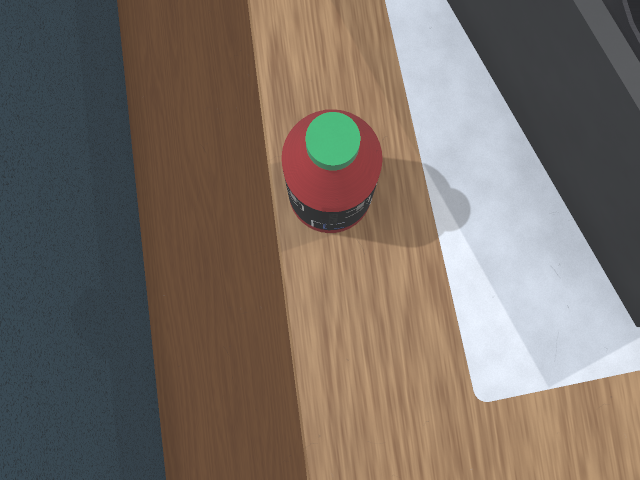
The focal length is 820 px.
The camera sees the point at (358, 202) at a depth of 49.7cm.
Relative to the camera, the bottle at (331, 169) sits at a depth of 45.5cm.
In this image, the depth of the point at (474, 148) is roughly 60.0cm.
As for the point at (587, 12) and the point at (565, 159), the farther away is the point at (565, 159).
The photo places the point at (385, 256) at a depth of 59.0cm.
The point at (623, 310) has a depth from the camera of 58.4cm.
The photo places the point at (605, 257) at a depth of 57.2cm.
